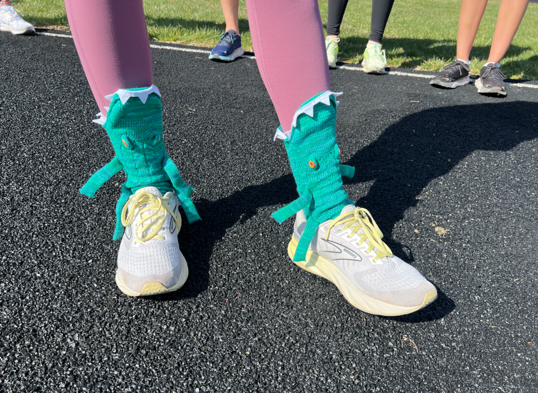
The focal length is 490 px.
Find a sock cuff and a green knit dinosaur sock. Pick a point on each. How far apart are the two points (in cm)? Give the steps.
Sock cuff: at (126, 97), depth ~ 71.4 cm
Green knit dinosaur sock: at (314, 167), depth ~ 73.1 cm
Difference across the image ~ 29.5 cm
Depth difference = 73.1 - 71.4 = 1.7 cm
Distance = sqrt(difference across the image**2 + depth difference**2) = sqrt(29.5**2 + 1.7**2) = 29.5 cm
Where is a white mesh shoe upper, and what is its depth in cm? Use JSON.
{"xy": [365, 266], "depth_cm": 72.1}
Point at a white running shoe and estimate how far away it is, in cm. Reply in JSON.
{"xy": [363, 265], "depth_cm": 72.3}
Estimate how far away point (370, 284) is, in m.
0.703
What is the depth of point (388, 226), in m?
0.891
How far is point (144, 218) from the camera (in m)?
0.754
